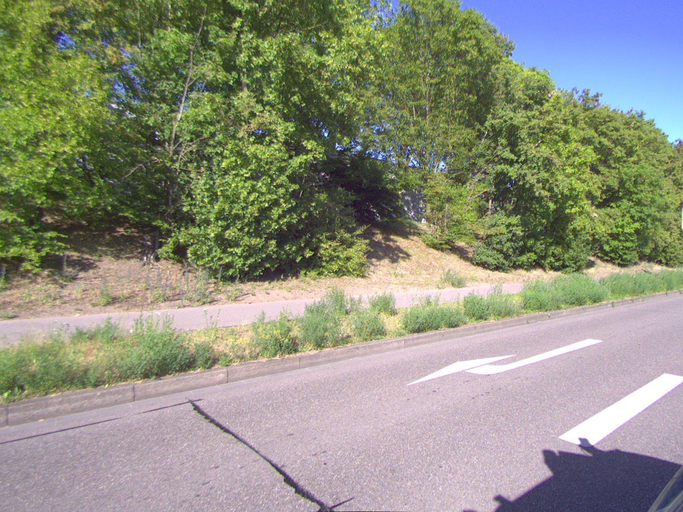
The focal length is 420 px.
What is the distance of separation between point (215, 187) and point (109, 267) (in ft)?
9.52

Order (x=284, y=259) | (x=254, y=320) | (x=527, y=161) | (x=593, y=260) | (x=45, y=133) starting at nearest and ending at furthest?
(x=254, y=320), (x=45, y=133), (x=284, y=259), (x=527, y=161), (x=593, y=260)

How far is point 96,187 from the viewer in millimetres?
10314

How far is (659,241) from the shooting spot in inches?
1299

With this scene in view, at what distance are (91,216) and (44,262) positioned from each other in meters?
2.75

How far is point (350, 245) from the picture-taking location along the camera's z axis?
13.5m

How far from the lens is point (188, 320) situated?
751cm

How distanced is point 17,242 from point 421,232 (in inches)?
602

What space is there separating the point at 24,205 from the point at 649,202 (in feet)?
103

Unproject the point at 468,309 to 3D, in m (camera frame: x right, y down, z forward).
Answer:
(2.61, 1.07, 8.61)

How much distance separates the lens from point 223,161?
1010 centimetres

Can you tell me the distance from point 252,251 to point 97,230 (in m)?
4.22

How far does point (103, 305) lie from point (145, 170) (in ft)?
10.8

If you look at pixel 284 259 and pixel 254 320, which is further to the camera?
pixel 284 259

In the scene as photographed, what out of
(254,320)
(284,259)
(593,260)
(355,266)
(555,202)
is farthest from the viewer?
(593,260)

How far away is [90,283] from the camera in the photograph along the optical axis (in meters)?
9.08

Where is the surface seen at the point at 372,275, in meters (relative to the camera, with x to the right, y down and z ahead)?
(1.01, 0.61, 13.58)

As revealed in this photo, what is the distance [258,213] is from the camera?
34.1ft

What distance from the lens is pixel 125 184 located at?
34.3 feet

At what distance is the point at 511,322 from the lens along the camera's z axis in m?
8.97

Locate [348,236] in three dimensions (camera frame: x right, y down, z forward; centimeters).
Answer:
(24, -58, 1306)

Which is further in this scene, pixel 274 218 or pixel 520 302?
pixel 274 218

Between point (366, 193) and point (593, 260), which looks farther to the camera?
point (593, 260)
